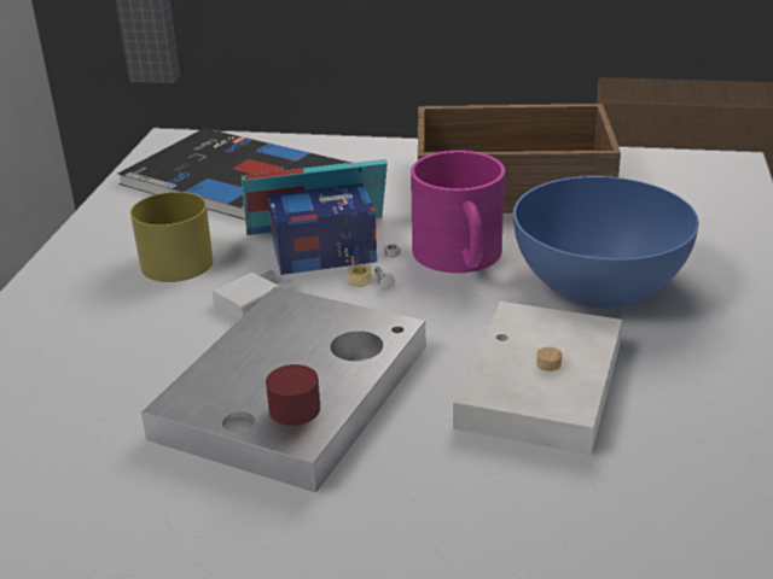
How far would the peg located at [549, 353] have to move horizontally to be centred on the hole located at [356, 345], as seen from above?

14.0 centimeters

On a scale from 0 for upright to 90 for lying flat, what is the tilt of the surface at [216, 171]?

90 deg

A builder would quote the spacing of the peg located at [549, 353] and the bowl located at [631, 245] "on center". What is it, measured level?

16.2 centimeters

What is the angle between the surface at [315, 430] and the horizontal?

0 deg

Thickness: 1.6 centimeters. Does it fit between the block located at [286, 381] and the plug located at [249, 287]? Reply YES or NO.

NO

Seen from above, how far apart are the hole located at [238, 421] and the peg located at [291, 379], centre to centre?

3.8 centimeters

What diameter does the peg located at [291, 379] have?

3.5 centimeters

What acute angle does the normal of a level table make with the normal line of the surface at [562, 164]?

90 deg

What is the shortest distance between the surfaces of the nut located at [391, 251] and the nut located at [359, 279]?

3.7 centimeters

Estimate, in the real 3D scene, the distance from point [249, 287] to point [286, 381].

18.9 centimeters

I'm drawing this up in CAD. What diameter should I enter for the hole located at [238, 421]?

2.2 centimeters

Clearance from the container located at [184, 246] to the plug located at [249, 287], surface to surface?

4.8 centimeters

